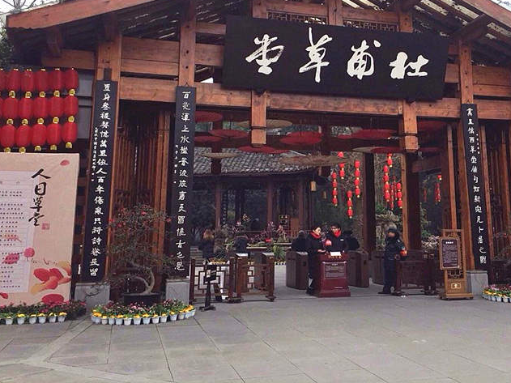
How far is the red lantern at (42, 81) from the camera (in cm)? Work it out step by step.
Edge pixels: (41, 68), (41, 91)
Physical span ≈ 37.7 cm
Span in pixels = 91 − 68 = 23 px
Focal length ≈ 520 px
Depth = focal length × physical span / span in pixels = 520 × 37.7 / 23 = 852.3 cm
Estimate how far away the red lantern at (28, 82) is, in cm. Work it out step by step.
Edge pixels: (28, 69), (28, 92)
Physical span ≈ 37.0 cm
Span in pixels = 92 − 69 = 23 px
Depth = focal length × physical span / span in pixels = 520 × 37.0 / 23 = 836.5 cm
